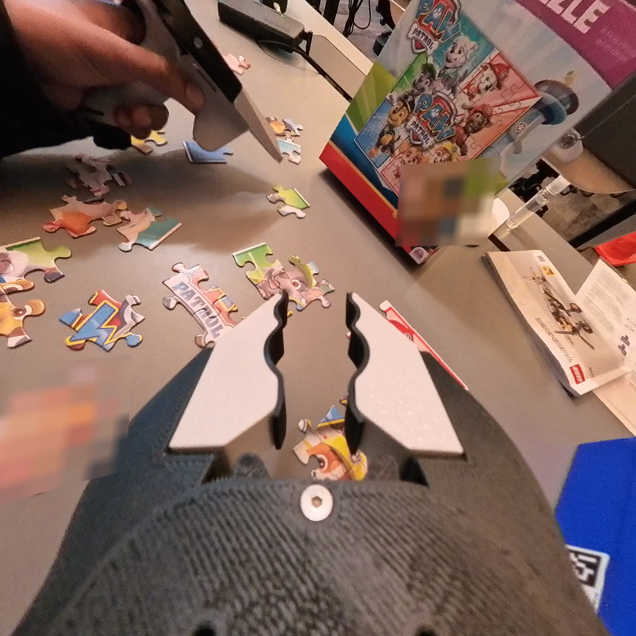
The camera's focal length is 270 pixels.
From the camera's point of view, which is nearer: point (442, 486) or point (99, 33)? Return JSON. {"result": "point (442, 486)"}
What's the distance from my viewpoint to point (182, 221), in centimeters? Return JSON. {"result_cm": 24.6}
Okay, point (611, 149) versus point (524, 246): which one's closer to the camera? Return JSON. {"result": "point (611, 149)"}
